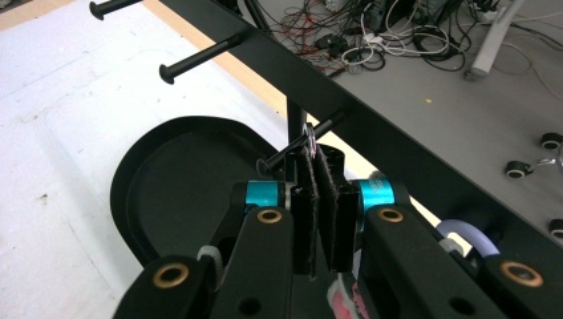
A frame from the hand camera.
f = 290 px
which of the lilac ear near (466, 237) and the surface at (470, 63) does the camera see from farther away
The surface at (470, 63).
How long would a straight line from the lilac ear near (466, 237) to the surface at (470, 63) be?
155.7 centimeters.
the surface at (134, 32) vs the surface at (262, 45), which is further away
The surface at (134, 32).
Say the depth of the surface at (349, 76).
129.7 centimeters.
